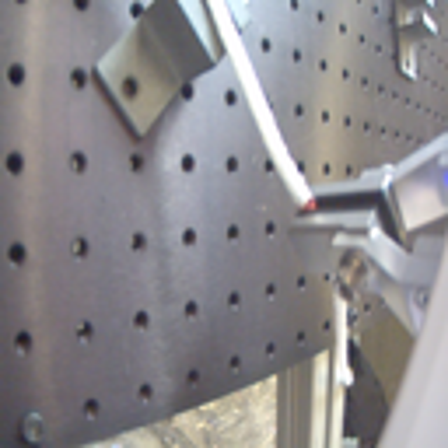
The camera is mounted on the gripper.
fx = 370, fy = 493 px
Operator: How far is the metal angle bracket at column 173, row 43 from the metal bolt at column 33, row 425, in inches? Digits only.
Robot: 4.9
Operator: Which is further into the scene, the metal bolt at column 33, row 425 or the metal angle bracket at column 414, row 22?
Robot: metal angle bracket
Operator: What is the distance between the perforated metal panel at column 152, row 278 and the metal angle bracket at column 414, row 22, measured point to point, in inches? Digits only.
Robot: 10.4
